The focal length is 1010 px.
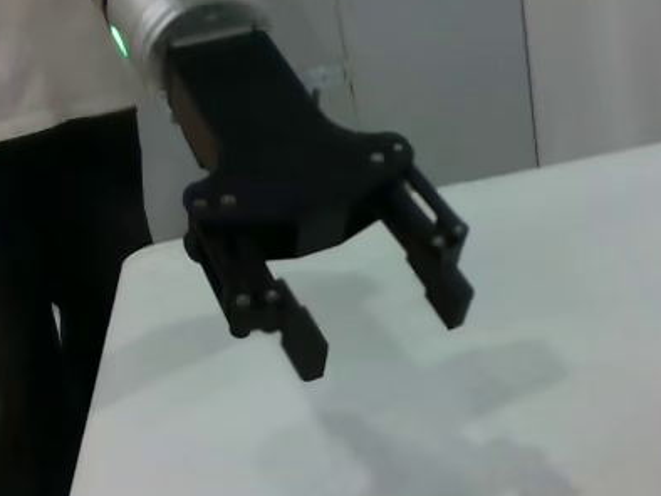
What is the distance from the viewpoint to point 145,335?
24.63 inches

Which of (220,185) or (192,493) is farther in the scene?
(192,493)

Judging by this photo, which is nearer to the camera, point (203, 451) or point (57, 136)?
point (203, 451)

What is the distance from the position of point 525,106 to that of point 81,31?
0.949 meters

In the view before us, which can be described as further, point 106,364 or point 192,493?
point 106,364

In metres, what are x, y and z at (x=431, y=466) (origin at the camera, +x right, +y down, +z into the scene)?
(0.046, 0.099, 0.451)

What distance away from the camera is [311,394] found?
1.735ft

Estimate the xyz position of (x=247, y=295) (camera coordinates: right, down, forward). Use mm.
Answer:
(-30, 17, 370)

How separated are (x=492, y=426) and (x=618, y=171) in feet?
1.021

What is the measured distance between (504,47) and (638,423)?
1535 mm

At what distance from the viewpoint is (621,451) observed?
0.430 meters

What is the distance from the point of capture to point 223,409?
1.739 feet

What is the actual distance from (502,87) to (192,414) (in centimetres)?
151.0

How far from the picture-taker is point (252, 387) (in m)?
0.546

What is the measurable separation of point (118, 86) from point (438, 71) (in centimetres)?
76.2

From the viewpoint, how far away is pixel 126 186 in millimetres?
1455

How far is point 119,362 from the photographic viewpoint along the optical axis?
60.0 centimetres

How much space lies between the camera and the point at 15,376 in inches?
52.60

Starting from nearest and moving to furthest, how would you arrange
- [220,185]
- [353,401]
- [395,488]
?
[220,185]
[395,488]
[353,401]

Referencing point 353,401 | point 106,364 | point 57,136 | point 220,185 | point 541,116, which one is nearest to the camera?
point 220,185

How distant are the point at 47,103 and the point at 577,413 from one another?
38.69 inches

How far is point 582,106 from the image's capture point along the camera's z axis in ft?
5.343

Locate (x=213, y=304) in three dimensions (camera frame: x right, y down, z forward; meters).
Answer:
(-0.075, 0.036, 0.654)
